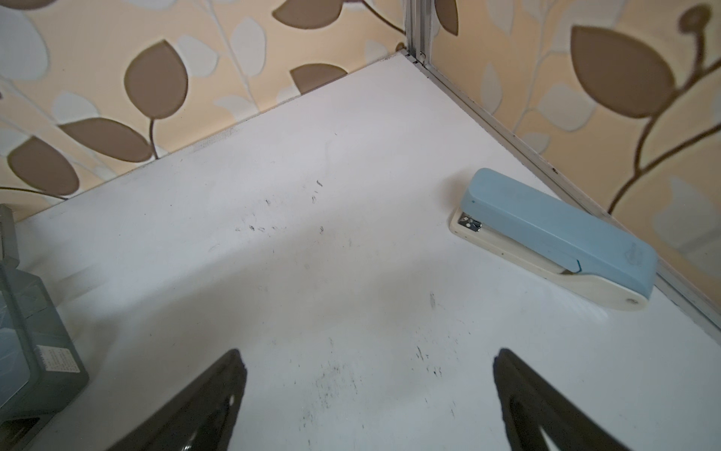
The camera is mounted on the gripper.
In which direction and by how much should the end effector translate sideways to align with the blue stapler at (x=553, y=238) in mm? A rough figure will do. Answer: 143 right
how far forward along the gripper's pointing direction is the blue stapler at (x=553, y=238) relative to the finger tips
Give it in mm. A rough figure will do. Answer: 108
